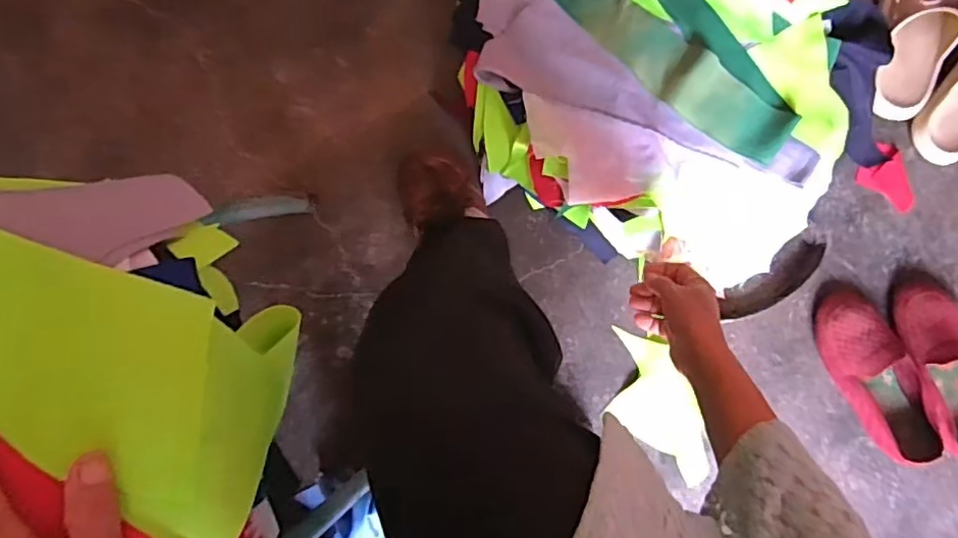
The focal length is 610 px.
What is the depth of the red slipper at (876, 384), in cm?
76.9
